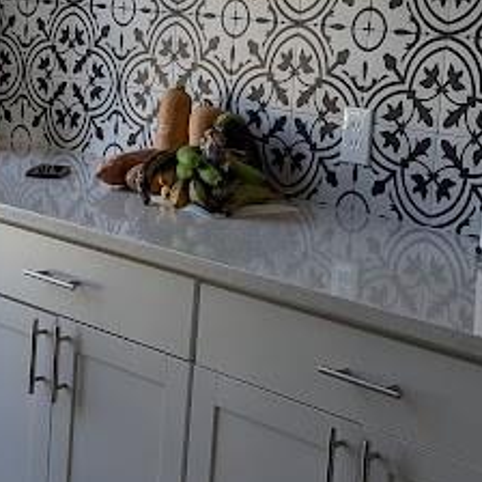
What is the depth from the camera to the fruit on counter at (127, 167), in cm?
268.6
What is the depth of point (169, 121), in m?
2.781
